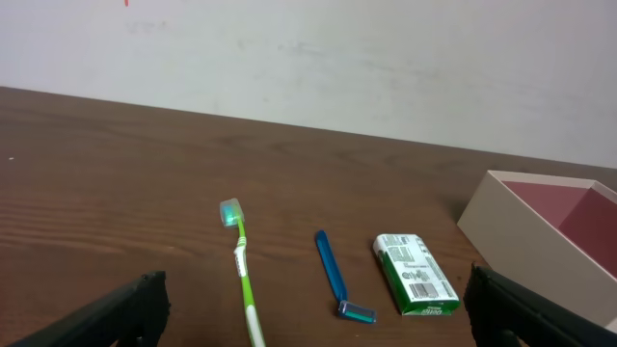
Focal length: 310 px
The gripper's remaining advance to be level with the green packet is 14 centimetres.
To point right at the green packet, I need to shift 10 centimetres to the right and 15 centimetres down.
According to the wrist camera, the blue razor sits relative to the claw's center line at 16 centimetres down.
The green toothbrush lies at roughly 35 centimetres from the camera.
Measured sideways from the fingers, the position of the blue razor is 4 centimetres to the right.
